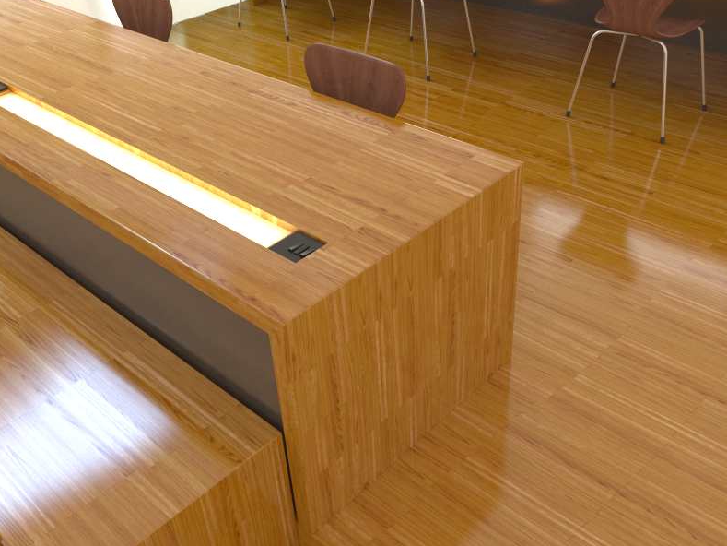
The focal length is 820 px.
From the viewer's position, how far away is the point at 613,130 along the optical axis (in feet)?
10.8

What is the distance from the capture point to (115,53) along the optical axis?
2.66 metres

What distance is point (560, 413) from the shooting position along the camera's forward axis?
208 centimetres

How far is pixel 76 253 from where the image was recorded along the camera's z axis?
6.87ft

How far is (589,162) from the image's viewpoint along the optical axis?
310 centimetres

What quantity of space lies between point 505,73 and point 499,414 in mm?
2189

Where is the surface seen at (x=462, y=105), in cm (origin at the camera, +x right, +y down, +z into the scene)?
(43, -73, 358)

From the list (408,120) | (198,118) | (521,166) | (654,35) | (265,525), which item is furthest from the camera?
(408,120)

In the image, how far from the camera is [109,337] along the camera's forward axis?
1.96 meters

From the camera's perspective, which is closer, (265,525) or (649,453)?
(265,525)

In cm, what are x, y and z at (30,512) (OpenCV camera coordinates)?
(-64, 46, 154)

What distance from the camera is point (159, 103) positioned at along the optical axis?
2299 mm

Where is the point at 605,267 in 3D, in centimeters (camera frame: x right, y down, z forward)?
(75, -2, 257)

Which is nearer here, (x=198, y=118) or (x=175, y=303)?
(x=175, y=303)

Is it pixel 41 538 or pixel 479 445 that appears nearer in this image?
pixel 41 538

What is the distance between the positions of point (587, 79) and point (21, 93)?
244 cm

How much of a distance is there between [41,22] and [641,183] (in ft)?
7.48

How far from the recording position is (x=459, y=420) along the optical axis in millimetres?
2083

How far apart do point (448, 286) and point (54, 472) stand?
92 cm

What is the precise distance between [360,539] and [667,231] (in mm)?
1523

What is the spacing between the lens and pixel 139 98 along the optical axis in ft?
7.68

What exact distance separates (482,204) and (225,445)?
762 millimetres

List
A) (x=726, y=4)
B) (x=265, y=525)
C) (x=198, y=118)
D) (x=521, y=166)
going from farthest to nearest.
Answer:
(x=726, y=4) > (x=198, y=118) > (x=521, y=166) > (x=265, y=525)
